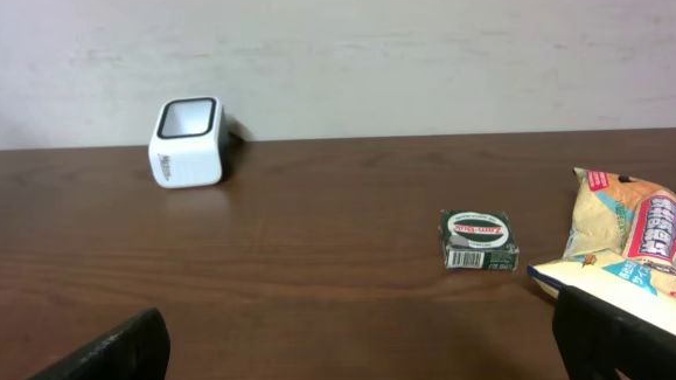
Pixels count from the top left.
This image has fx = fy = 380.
Ignoring sideways offset, the small dark green packet at x=478, y=242 is ahead of the fingertips along the approach axis by 222 mm.
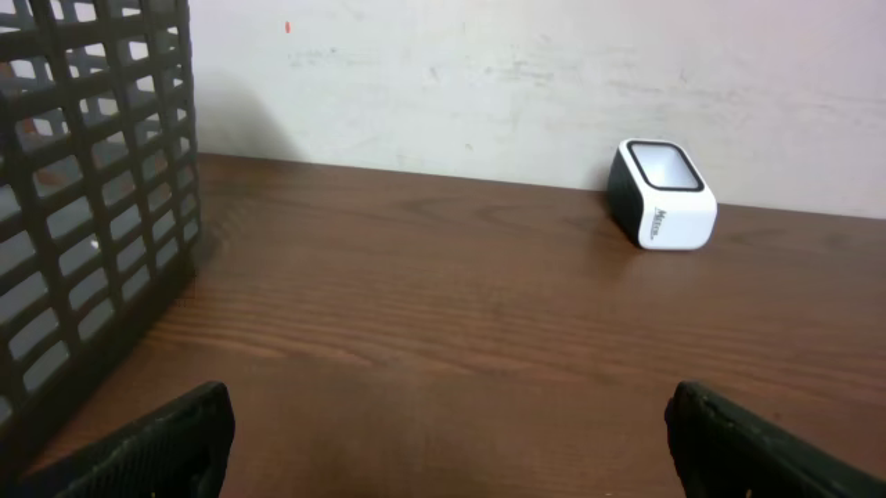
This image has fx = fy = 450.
Ignoring sideways offset, the grey slatted basket at x=100, y=201 is ahead of the fingertips along the approach axis by 157 mm.
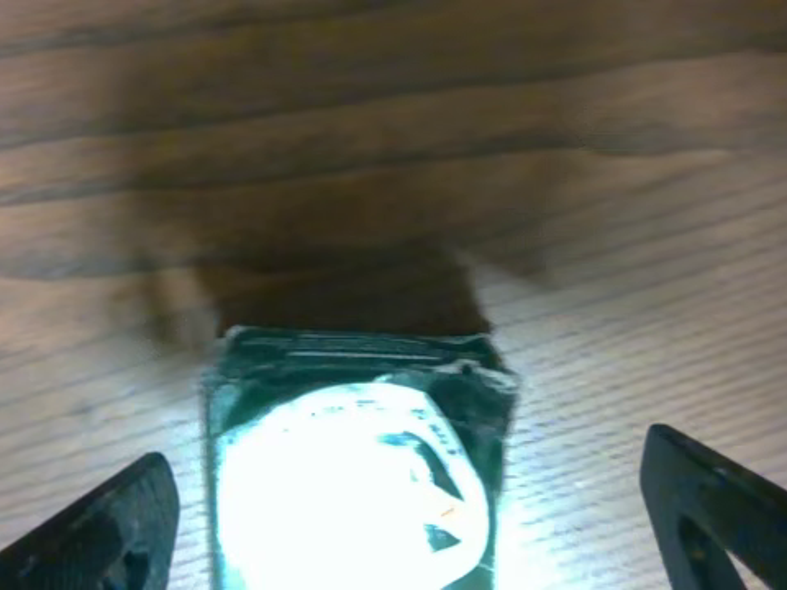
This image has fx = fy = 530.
Ignoring sideways offset, the small dark green packet at x=358, y=418 is ahead of the fingertips along the approach axis by 11 mm.
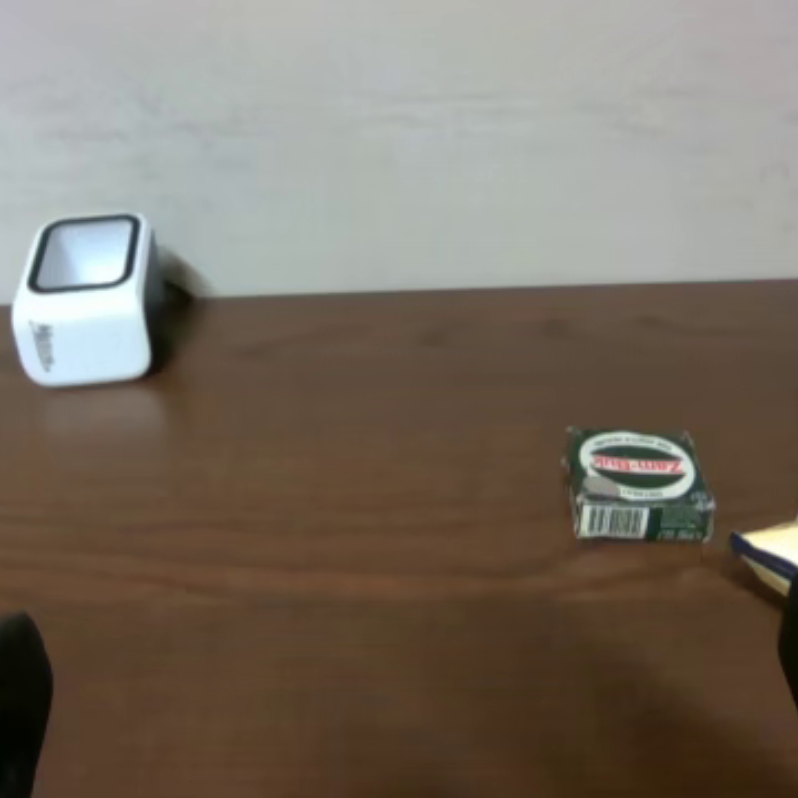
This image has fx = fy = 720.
Ignoring sideways offset, the small dark green packet at x=637, y=490 is ahead of the fingertips along the approach axis by 222 mm.
